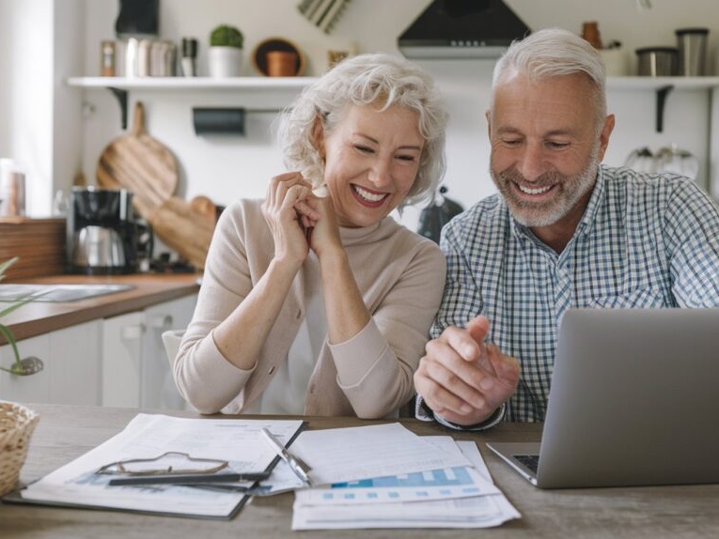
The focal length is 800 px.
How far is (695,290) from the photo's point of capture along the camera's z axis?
56.3 inches

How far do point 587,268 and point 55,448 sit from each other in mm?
1015

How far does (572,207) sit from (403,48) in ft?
5.74

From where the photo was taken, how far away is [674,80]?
3.07 m

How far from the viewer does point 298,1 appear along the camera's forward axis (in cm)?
344

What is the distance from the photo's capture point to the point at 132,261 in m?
3.24

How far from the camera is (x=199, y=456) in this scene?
93cm

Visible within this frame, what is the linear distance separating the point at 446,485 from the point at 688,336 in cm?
30

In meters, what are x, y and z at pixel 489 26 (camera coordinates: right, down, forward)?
(0.49, -0.92, 3.01)

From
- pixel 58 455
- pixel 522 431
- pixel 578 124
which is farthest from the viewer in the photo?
pixel 578 124

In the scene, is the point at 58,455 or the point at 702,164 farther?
the point at 702,164

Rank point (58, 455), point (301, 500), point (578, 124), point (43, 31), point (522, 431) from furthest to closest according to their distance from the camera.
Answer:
1. point (43, 31)
2. point (578, 124)
3. point (522, 431)
4. point (58, 455)
5. point (301, 500)

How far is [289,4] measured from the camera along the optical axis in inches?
136

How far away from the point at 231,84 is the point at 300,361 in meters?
2.01

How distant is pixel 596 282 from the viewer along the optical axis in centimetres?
154

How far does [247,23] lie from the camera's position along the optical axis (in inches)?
137

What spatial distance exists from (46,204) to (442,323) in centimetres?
235

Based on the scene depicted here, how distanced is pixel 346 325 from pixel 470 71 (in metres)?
2.32

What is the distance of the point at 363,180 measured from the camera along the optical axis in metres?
1.56

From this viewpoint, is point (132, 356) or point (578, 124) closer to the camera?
point (578, 124)

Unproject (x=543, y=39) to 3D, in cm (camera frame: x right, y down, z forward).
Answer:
(36, -45, 155)

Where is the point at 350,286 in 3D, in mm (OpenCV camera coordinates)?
(-16, 30, 1354)

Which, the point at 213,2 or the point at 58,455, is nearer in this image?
the point at 58,455
